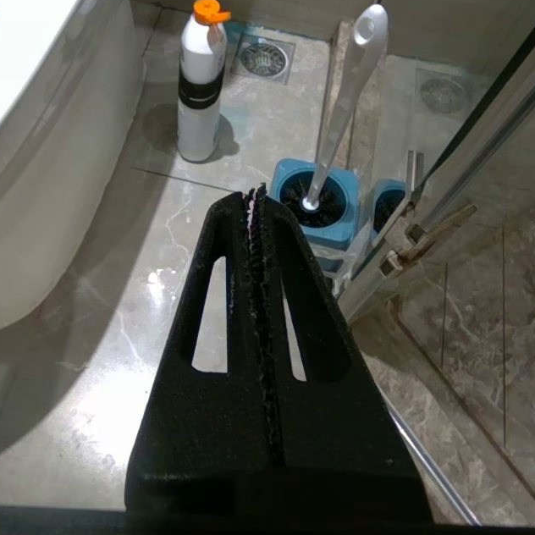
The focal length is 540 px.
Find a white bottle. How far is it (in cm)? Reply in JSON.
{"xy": [204, 41], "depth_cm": 65.6}
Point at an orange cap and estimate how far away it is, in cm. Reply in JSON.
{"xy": [208, 8], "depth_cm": 63.9}
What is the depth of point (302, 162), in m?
0.651
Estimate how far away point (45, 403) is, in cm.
68.5
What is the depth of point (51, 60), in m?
0.428
